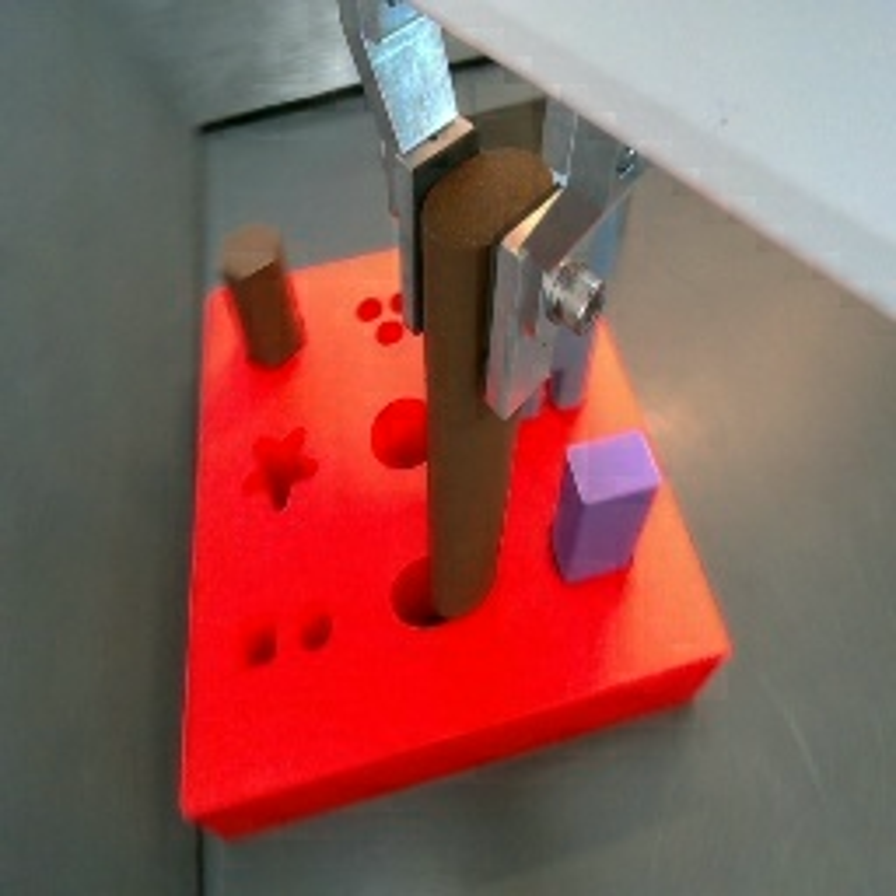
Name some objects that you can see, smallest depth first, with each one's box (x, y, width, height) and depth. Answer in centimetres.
purple block: [553, 430, 109, 151]; 20.8 cm
red board with holes: [182, 252, 546, 584]; 23.1 cm

